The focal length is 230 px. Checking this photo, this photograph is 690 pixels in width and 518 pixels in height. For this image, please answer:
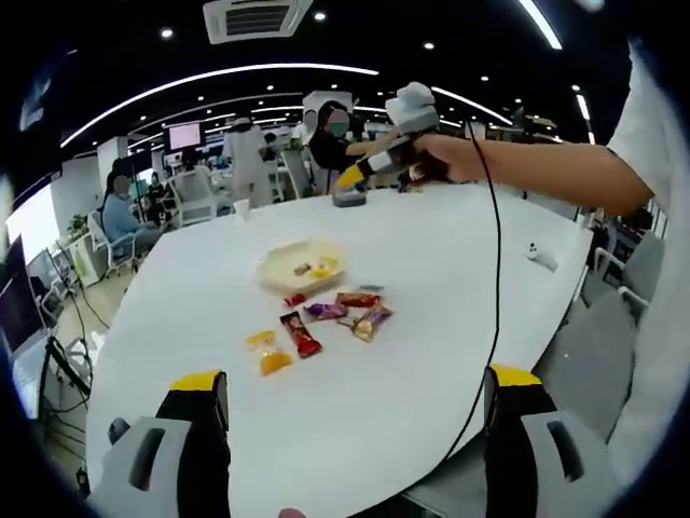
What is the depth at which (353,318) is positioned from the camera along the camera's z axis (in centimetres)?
39.5

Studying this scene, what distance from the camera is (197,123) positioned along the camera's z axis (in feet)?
6.227

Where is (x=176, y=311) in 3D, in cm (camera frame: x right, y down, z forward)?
(-40.1, 10.5, 40.2)

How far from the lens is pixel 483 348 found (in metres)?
0.322

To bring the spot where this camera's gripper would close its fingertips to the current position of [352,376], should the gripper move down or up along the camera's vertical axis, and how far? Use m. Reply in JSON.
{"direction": "down", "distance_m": 0.107}

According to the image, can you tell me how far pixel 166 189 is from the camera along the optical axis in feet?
9.616

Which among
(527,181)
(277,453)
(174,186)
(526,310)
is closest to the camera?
(277,453)

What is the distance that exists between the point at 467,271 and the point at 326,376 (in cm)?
42.5

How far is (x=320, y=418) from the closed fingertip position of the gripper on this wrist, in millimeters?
189

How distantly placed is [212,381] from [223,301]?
0.423m

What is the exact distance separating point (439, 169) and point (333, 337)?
1.019 feet

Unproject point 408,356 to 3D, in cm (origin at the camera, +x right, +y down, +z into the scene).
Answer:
(8.7, 14.0, 32.5)

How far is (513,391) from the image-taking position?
68mm

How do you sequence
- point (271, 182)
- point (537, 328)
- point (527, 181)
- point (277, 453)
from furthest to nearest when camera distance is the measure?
point (271, 182)
point (537, 328)
point (527, 181)
point (277, 453)

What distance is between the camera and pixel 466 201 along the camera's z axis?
1.149 meters

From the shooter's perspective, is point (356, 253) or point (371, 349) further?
point (356, 253)

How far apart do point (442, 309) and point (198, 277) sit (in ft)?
1.975

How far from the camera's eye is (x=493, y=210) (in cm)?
101.7

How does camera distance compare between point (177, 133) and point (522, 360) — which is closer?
point (522, 360)

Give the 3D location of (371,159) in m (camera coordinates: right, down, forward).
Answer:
(0.028, -0.153, 0.305)

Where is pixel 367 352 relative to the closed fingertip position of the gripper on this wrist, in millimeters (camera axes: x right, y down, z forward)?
(27, 84, 214)

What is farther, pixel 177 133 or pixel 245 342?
pixel 177 133

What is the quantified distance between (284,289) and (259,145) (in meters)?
2.106

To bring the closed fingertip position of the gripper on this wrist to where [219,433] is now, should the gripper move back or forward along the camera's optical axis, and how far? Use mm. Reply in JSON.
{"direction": "back", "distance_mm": 70}

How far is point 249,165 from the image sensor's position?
2005 millimetres

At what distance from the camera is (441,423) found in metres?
0.224

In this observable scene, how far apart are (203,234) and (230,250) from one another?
0.286 m
